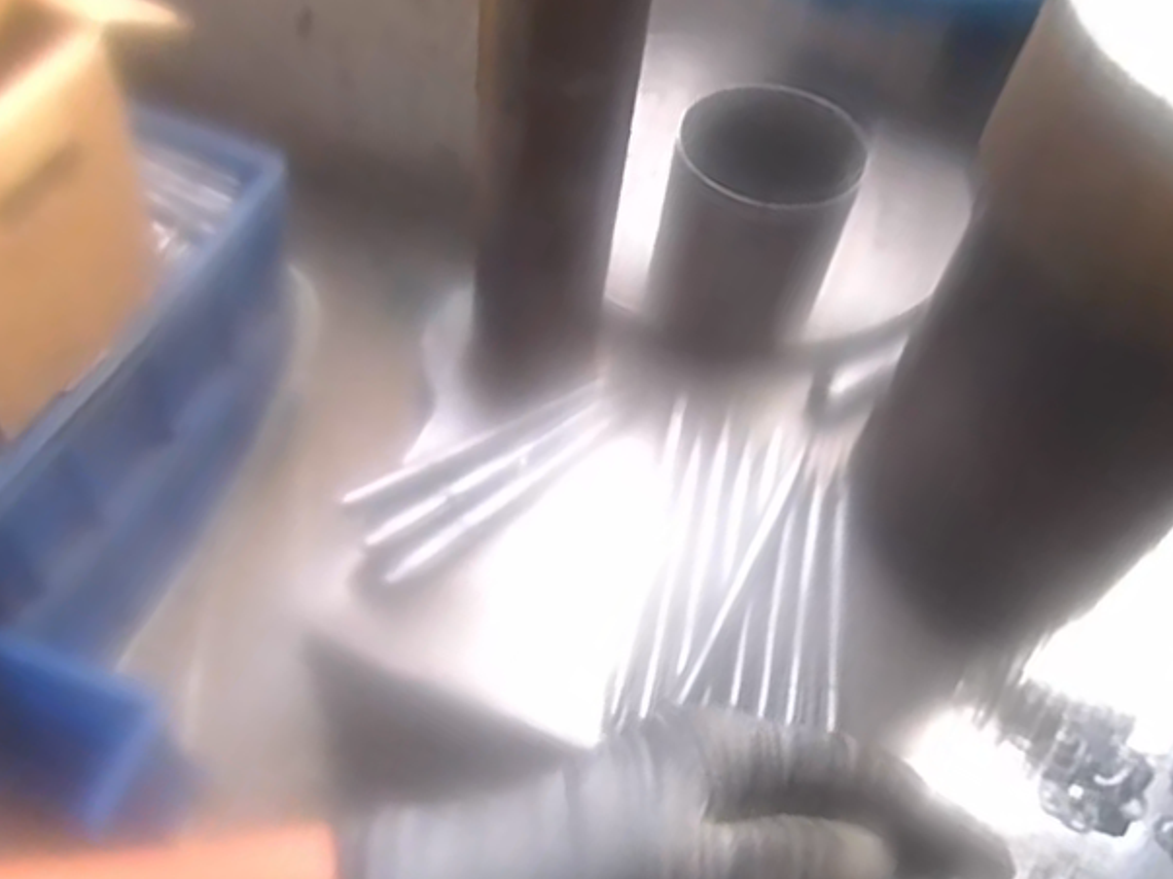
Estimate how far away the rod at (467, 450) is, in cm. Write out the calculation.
Edges: (344, 508), (607, 388)
Actual span ≈ 13.7 cm
Span in pixels = sqrt((607 - 344)^2 + (508 - 388)^2) = 289 px
Focal length ≈ 1080 px
Depth = focal length * actual span / span in pixels = 1080 * 13.7 / 289 = 51.2 cm
